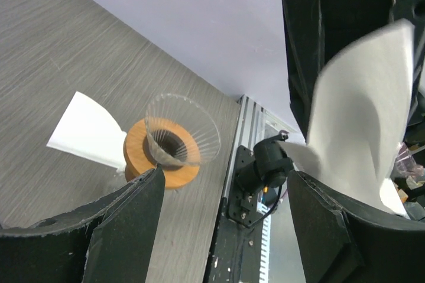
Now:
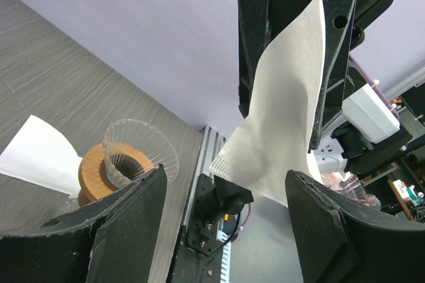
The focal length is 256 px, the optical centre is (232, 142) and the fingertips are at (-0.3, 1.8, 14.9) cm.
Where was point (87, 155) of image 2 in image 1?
[130, 131]
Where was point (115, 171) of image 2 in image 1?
[157, 148]
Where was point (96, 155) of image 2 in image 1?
[138, 131]
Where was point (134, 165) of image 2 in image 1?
[175, 140]
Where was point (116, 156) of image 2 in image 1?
[158, 131]
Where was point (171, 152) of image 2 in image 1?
[211, 127]
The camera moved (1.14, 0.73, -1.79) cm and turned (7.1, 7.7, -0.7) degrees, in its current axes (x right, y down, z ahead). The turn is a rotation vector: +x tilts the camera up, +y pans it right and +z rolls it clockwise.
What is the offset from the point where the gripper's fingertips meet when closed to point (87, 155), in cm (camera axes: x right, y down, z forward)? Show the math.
Same point in image 1: (130, 131)
Lens distortion: small
Without the rotation = (130, 131) rotated by (-7.1, -7.7, 0.7) degrees = (87, 162)
Shift in y = 162 − 155 = 7 px, too small to triangulate
Estimated depth ≈ 30.4 cm
Right of the camera ≈ -17.4 cm
Down from the camera ≈ 1.5 cm
Offset = (right, down, depth) − fingertips = (-17.4, 1.5, 30.4) − (-0.3, 1.8, 14.9) = (-17.1, -0.3, 15.5) cm
Would closing now pinch that exact spot? no
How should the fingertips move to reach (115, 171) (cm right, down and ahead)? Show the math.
Same point in image 1: (157, 148)
Lens distortion: small
Without the rotation = (157, 148) rotated by (-7.1, -7.7, 0.7) degrees = (116, 180)
Shift in y = 180 − 171 = 9 px, too small to triangulate
Estimated depth ≈ 27.1 cm
Right of the camera = (x − centre x) × depth / focal length = (115 − 232) × 27.1 / 256 = -12.4 cm
Down from the camera = (y − centre y) × depth / focal length = (171 − 142) × 27.1 / 256 = 3.1 cm
Offset = (right, down, depth) − fingertips = (-12.4, 3.1, 27.1) − (-0.3, 1.8, 14.9) = (-12.1, 1.3, 12.2) cm
Would closing now pinch that exact spot? no
